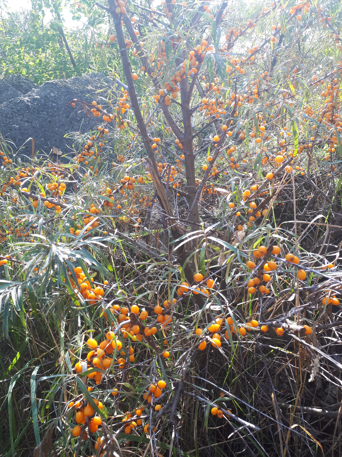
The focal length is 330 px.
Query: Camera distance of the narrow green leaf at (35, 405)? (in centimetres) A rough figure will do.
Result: 30
